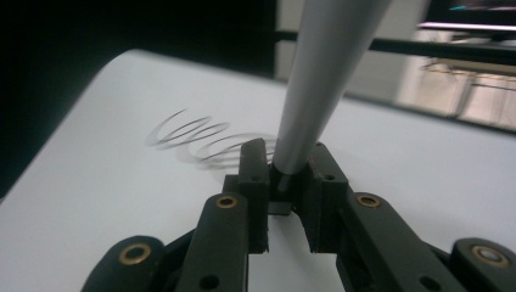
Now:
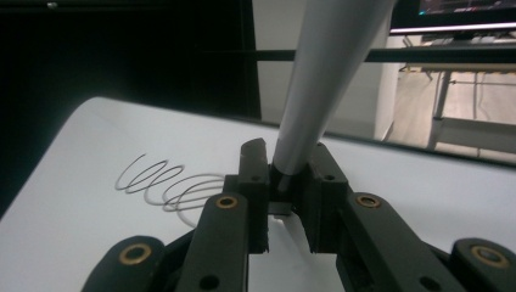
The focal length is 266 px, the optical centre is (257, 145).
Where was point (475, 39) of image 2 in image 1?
[509, 42]
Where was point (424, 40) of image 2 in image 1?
[455, 38]
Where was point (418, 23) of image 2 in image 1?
[450, 19]
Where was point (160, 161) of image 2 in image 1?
[200, 117]
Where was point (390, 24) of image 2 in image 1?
[417, 18]
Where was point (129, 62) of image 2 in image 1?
[151, 27]
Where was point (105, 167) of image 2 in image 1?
[142, 119]
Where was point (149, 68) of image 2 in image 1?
[169, 35]
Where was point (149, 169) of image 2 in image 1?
[189, 124]
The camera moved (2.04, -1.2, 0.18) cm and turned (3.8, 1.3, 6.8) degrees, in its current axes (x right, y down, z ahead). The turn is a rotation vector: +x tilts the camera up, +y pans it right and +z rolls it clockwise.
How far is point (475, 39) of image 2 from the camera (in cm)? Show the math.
Match in image 1: (509, 42)
Lens distortion: small
With the camera's turn undone = (509, 42) rotated by (-3.8, -1.3, -6.8) degrees = (479, 36)
Disparity in x = 479 - 475 = 4 px, too small to triangulate
Depth by eye ~ 120.6 cm
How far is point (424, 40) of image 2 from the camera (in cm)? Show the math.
Match in image 1: (455, 38)
Lens distortion: small
With the camera's turn undone = (455, 38) rotated by (-3.8, -1.3, -6.8) degrees = (428, 38)
Disparity in x = 428 - 424 = 4 px, too small to triangulate
Depth by eye ~ 128.9 cm
